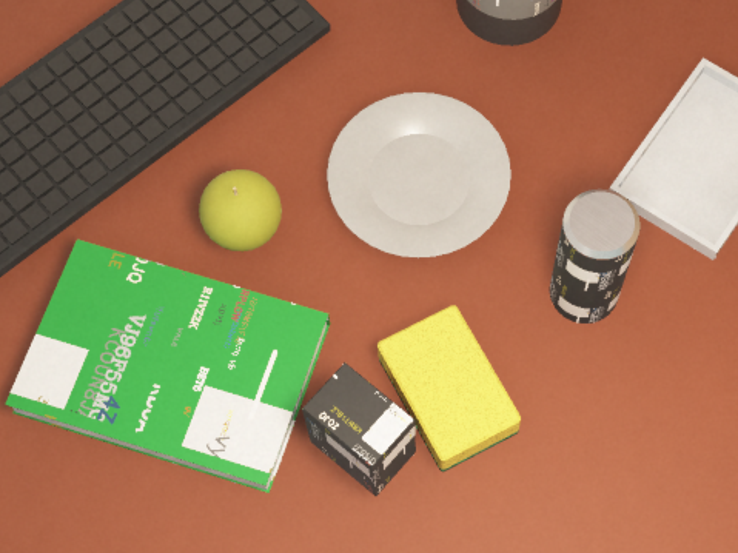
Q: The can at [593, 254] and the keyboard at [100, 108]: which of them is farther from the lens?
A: the keyboard
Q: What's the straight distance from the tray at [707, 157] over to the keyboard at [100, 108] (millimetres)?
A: around 484 millimeters
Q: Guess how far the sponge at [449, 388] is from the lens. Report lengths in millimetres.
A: around 1099 millimeters
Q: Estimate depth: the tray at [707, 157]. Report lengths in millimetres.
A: around 1197 millimeters
